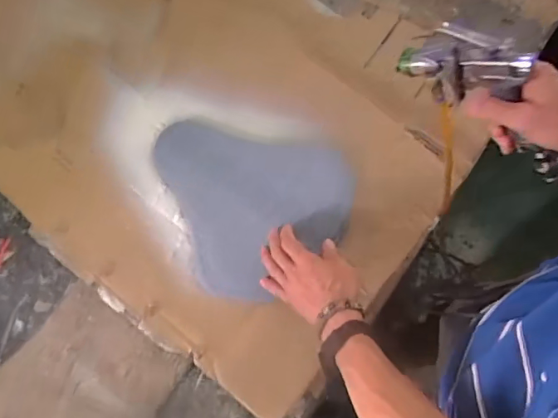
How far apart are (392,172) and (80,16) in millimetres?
590

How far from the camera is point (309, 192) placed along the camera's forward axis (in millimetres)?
730

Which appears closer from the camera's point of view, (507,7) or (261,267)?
(261,267)

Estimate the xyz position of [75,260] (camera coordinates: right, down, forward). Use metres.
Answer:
(-0.311, 0.079, 0.738)

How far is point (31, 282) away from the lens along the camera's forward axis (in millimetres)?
731

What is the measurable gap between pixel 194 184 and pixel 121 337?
0.25 metres

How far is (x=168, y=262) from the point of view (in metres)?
0.74

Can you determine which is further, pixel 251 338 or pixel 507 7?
pixel 507 7

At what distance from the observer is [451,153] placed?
769 millimetres

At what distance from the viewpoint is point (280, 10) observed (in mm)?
910

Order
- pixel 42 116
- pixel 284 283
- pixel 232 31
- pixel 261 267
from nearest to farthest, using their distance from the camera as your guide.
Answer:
pixel 284 283 → pixel 261 267 → pixel 42 116 → pixel 232 31

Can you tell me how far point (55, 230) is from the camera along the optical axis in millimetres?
748

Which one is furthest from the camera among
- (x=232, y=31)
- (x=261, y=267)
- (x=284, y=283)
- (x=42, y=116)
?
(x=232, y=31)

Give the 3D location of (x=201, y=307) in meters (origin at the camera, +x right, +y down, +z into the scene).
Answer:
(-0.115, 0.146, 0.725)

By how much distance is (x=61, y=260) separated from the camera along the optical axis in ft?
2.43

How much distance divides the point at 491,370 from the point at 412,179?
37.3cm

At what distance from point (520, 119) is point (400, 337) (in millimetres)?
1009

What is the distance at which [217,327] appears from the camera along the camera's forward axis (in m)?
0.72

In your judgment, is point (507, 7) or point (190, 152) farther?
point (507, 7)

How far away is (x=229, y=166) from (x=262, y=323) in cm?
23.7

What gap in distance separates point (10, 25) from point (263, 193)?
0.51 metres

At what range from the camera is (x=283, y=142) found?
0.80m

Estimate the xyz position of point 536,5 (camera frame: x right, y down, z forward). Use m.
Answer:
(0.482, -0.382, 0.945)
